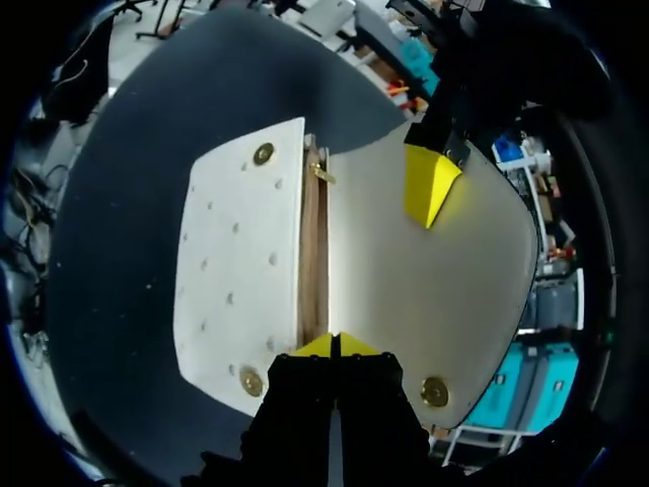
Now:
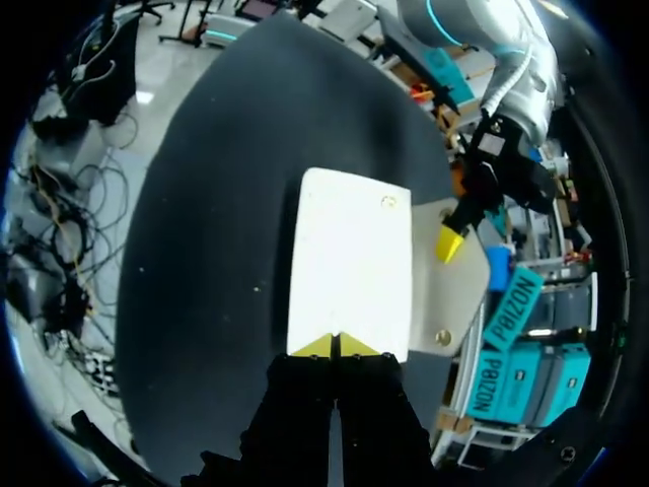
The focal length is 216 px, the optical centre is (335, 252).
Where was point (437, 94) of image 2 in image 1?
[411, 87]
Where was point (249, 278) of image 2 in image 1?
[146, 275]
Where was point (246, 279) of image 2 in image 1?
[144, 276]
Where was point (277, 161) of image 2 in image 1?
[184, 147]
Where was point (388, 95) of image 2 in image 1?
[343, 78]
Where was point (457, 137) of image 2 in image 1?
hidden
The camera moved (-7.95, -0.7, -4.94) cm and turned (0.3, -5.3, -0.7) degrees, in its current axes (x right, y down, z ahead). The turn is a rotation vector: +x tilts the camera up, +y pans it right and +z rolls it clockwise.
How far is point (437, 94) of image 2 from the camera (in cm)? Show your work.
Match in image 1: (411, 87)
Lens distortion: too large to triangulate
Estimated depth ≈ 97.8 cm
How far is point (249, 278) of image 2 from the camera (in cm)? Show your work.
Match in image 1: (146, 275)
Lens distortion: too large to triangulate
Estimated depth ≈ 21.0 cm
